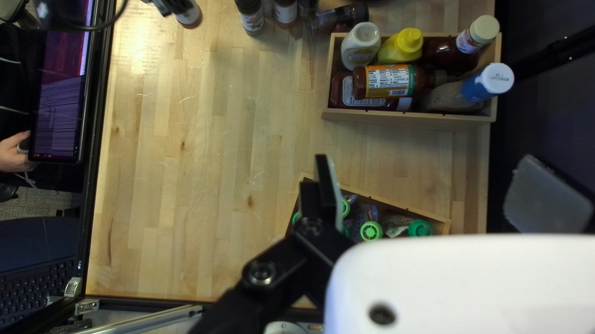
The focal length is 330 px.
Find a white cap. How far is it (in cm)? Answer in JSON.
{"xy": [496, 77], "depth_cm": 42.7}
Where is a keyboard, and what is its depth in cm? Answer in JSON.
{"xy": [29, 283], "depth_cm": 80.2}
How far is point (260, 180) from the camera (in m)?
0.638
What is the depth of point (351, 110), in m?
0.568
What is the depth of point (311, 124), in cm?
64.4
